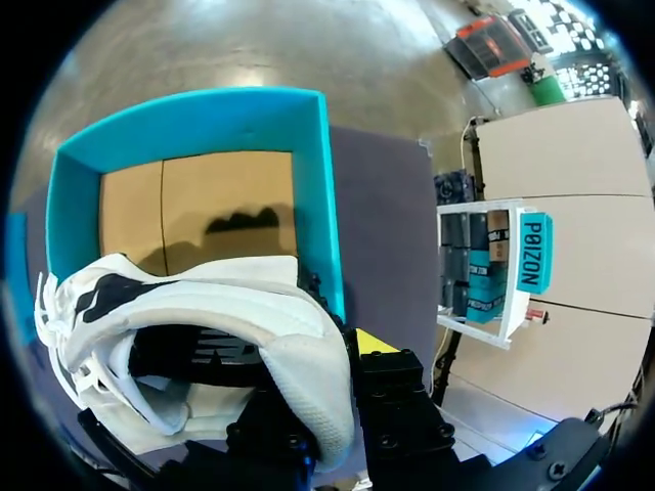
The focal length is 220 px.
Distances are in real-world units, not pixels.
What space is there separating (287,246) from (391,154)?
273 mm

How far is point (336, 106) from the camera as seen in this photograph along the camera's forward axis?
1160mm

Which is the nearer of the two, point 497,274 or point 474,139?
point 497,274

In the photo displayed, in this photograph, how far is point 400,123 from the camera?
1379mm

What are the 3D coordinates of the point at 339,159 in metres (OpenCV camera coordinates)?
(-0.005, -0.161, 0.352)

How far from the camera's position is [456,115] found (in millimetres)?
1686

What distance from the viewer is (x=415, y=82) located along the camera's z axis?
4.712ft

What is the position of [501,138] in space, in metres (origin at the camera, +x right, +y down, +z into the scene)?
(1.505, -1.065, 1.403)

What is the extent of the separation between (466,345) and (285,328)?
199.4 cm

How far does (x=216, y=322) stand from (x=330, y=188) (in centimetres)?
16.2

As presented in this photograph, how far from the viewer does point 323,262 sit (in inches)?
8.79

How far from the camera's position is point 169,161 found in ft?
0.736

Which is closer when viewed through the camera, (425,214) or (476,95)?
(425,214)

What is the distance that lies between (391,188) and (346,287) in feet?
0.681

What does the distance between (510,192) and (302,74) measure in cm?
191.5

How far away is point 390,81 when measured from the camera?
132.4 centimetres

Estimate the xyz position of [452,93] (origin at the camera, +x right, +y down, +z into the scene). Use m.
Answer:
(1.227, -1.753, 1.674)

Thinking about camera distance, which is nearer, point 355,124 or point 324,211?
point 324,211

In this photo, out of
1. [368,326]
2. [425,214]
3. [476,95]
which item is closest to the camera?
[368,326]

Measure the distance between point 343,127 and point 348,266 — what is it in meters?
0.257

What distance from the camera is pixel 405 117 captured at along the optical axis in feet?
4.585

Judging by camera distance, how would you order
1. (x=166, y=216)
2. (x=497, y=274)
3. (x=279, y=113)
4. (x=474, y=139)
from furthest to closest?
(x=474, y=139)
(x=497, y=274)
(x=166, y=216)
(x=279, y=113)

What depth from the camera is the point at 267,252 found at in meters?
0.304
